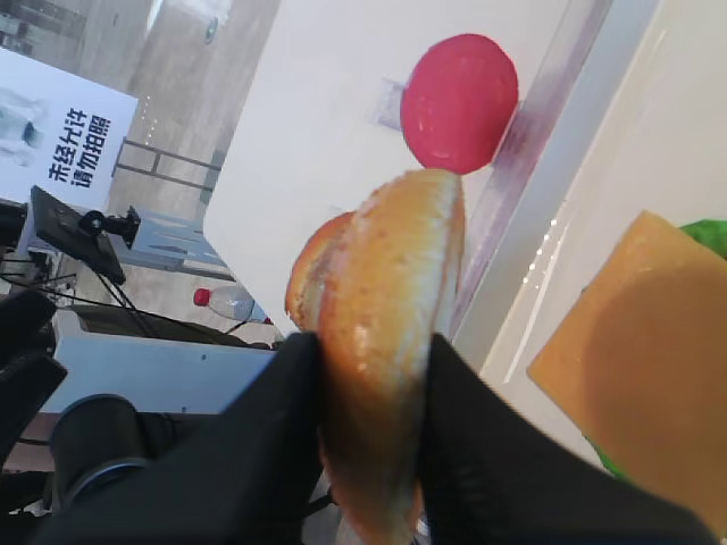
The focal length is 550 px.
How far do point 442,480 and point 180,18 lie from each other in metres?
4.14

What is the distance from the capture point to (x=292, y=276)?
32.1 centimetres

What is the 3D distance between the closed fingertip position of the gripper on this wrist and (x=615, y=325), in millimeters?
138

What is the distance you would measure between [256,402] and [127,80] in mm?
4788

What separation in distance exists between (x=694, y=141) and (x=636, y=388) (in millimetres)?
128

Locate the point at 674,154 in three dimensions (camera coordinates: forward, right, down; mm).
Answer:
(269, 148, -48)

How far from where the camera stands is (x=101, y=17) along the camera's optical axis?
5.30 metres

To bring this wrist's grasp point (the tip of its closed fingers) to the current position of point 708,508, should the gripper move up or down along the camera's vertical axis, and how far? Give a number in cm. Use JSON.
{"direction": "down", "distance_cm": 5.9}

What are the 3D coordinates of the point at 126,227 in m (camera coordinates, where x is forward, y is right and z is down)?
(1.126, -0.485, -0.056)

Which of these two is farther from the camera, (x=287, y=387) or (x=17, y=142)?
(x=17, y=142)

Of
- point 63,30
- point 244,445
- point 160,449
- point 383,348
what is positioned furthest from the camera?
point 63,30

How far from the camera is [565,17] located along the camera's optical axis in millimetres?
340

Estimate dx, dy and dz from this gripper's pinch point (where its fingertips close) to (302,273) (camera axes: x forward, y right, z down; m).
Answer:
(0.194, -0.036, -0.015)

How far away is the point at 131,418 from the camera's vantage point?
0.41 m

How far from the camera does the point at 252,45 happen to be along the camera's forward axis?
280.5cm

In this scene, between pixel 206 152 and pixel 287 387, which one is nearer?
pixel 287 387

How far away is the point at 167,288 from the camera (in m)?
3.20

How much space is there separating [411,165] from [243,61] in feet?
8.78

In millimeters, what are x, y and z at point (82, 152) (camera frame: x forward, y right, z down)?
(2340, -1190, -429)

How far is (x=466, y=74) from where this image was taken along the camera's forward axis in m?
0.31

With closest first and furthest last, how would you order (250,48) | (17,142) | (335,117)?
1. (335,117)
2. (17,142)
3. (250,48)

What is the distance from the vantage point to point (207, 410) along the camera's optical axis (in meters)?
0.95

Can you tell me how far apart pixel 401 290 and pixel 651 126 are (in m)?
0.23

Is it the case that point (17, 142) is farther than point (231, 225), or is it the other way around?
point (17, 142)

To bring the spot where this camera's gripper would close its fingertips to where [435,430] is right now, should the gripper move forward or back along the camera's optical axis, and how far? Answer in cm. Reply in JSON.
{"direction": "back", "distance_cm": 3.0}

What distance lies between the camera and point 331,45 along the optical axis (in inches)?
21.66
